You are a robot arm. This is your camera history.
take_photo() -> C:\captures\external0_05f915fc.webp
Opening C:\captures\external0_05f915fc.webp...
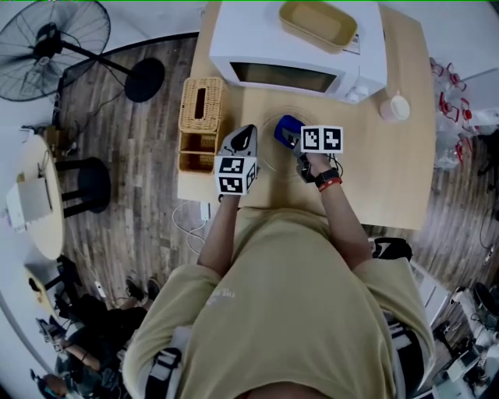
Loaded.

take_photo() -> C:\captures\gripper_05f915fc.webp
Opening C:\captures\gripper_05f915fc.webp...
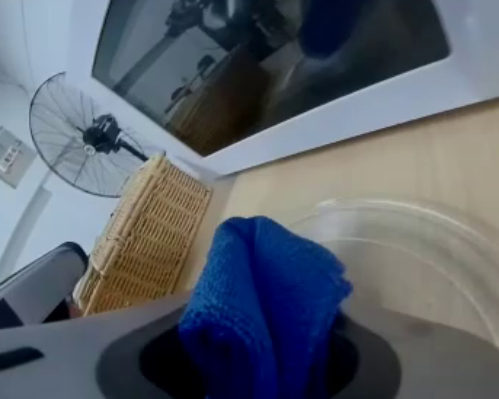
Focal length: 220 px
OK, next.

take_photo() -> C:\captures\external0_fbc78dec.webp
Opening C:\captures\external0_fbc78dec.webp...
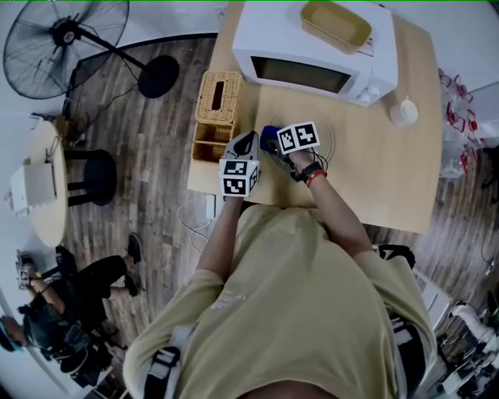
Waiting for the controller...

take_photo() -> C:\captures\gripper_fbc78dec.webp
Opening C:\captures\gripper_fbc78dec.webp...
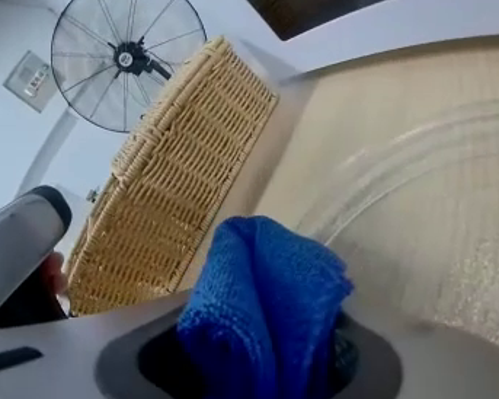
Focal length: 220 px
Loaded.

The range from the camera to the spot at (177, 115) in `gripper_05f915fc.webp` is nine inches.
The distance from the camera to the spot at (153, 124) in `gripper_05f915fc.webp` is ten inches.
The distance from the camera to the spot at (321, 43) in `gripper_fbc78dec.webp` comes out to six inches.
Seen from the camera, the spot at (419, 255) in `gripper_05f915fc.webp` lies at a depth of four inches.
